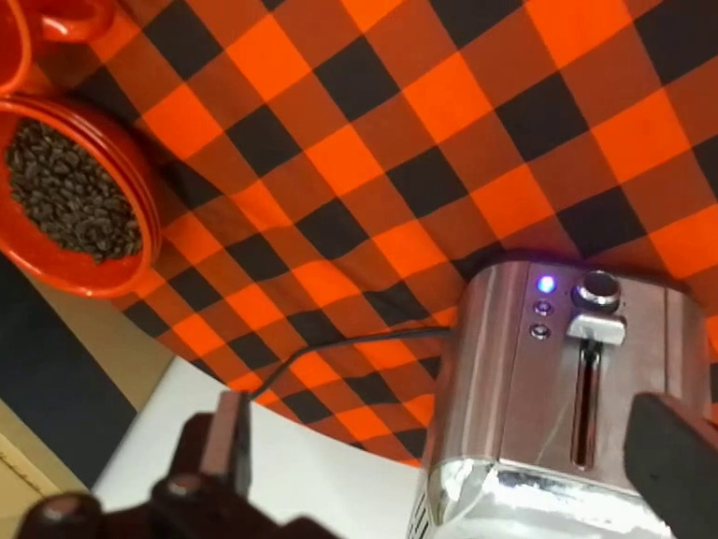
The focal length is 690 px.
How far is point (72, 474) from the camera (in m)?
0.96
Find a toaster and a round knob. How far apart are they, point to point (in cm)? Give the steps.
Toaster: pixel (578, 335), depth ~ 38.5 cm
Round knob: pixel (598, 288), depth ~ 39.7 cm
Offset in the image plane ~ 3.2 cm
Depth offset = 39.7 - 38.5 = 1.2 cm
Distance = sqrt(offset in the image plane**2 + depth offset**2) = sqrt(3.2**2 + 1.2**2) = 3.4 cm
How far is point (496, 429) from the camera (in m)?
0.36
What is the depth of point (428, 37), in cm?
37.2
